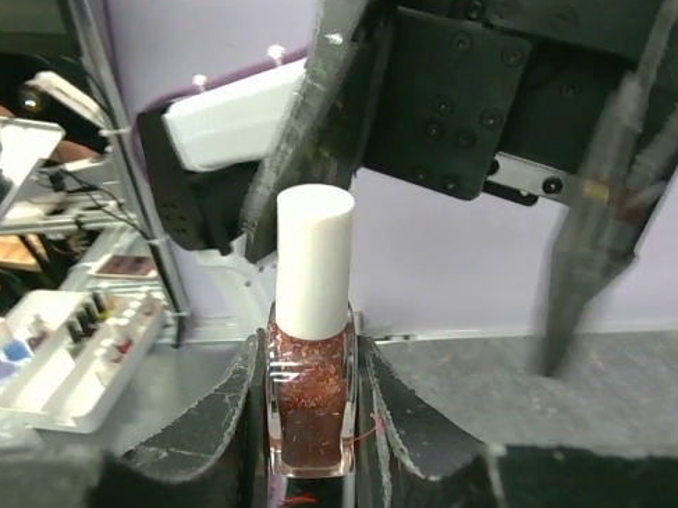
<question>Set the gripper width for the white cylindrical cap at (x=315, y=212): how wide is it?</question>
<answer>1.5 cm wide.</answer>
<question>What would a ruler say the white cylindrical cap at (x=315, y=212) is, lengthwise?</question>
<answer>3.3 cm.</answer>
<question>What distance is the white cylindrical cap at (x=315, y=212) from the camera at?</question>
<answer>It's 10.5 cm away.</answer>
